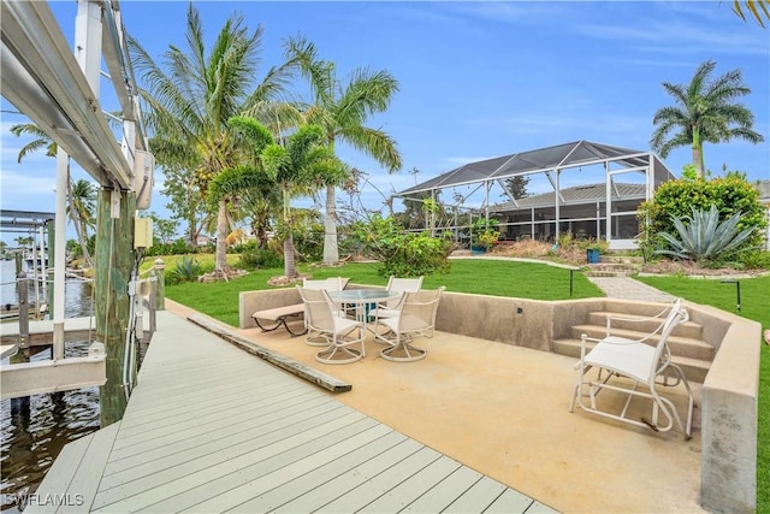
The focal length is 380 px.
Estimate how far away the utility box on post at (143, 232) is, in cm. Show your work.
Edges: (144, 217), (144, 248)
Physical size ≈ 34.8 cm
Size in the image = 248 − 217 = 31 px
Distance from the camera = focal length × physical size ÷ size in the image = 380 × 34.8 ÷ 31 = 426.6 cm
